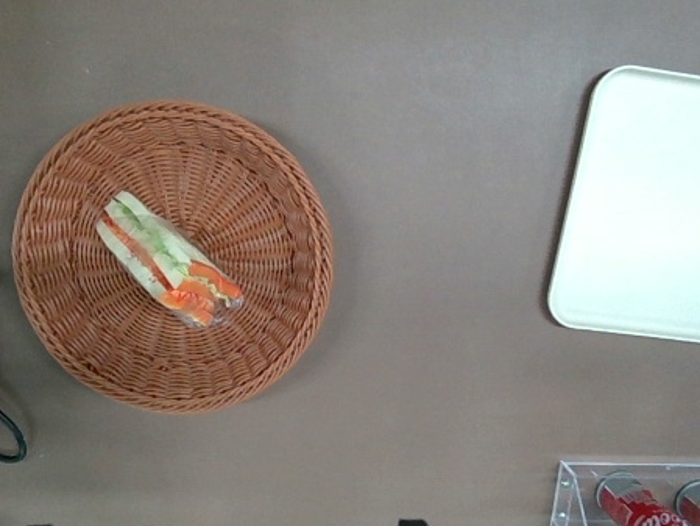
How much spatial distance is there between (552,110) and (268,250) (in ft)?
1.026

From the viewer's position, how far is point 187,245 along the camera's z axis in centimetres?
51.1

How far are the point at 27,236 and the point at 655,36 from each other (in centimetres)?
62.5

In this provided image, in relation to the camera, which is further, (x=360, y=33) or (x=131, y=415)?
(x=131, y=415)

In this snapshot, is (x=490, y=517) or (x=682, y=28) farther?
(x=490, y=517)

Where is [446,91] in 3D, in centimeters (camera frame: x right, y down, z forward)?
(9.3, -16.6, 60.3)

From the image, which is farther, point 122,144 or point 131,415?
point 131,415

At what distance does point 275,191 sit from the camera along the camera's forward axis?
1.902ft

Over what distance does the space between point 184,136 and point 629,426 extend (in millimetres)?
571

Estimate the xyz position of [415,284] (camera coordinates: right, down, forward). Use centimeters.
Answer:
(6.7, 2.3, 63.5)

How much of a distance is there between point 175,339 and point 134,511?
8.42 inches

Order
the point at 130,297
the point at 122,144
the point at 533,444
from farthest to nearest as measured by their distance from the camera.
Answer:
the point at 533,444 → the point at 130,297 → the point at 122,144

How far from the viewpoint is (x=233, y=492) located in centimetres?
65.5

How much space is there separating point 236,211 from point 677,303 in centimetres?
47.6

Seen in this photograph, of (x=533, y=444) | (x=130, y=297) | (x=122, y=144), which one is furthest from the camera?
(x=533, y=444)

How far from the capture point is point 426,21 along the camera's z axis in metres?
0.590

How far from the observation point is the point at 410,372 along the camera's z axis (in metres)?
0.651

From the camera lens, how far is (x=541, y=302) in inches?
25.67

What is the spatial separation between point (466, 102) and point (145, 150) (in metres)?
0.314

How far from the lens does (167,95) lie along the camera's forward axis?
1.887 ft

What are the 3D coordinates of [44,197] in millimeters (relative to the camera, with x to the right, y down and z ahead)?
(-277, -59, 533)

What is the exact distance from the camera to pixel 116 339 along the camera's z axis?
23.28 inches

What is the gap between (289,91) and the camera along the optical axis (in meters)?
0.587
